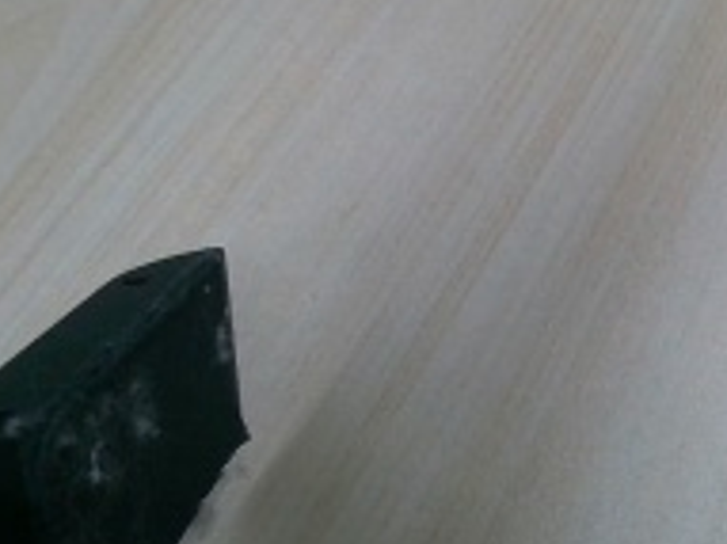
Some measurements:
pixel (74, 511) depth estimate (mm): 67
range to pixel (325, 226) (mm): 125
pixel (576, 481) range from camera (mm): 102
